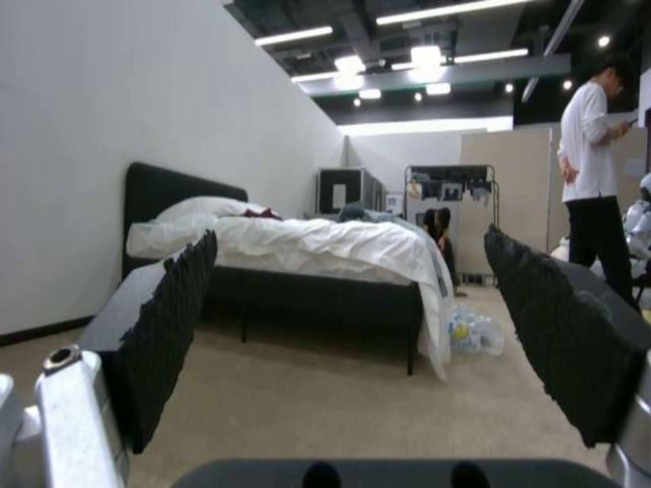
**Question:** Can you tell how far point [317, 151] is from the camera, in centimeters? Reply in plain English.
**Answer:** From the lens, point [317, 151] is about 589.2 cm away.

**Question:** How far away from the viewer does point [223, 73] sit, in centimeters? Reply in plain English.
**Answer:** The distance from the camera to point [223, 73] is 337.8 cm.

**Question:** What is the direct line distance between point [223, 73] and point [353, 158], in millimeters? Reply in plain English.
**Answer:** The distance separating point [223, 73] and point [353, 158] is roughly 4199 mm.

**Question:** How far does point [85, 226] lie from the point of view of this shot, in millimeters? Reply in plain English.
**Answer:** The distance between the lens and point [85, 226] is 2096 mm.

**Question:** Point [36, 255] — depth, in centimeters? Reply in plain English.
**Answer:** Relative to the camera, point [36, 255] sits at a depth of 185.1 cm.

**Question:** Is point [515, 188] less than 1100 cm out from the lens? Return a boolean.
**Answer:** true

